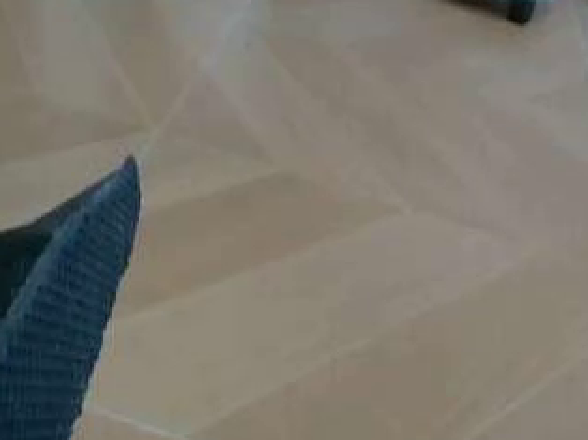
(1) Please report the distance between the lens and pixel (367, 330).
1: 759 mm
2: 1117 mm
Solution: 1
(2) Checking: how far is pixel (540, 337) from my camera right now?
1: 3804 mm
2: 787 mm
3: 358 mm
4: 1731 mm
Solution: 2
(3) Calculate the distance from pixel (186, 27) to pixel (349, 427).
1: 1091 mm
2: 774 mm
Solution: 2
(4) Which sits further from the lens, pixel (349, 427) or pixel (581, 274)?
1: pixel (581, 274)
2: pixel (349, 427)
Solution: 1
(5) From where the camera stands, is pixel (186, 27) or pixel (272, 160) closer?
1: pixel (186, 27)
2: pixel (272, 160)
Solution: 2
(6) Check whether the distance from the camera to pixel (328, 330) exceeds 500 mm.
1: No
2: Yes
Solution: 2
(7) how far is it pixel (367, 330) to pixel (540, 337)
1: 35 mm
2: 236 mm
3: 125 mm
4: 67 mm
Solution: 2
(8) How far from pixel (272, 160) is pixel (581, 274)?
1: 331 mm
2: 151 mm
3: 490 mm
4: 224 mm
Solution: 3
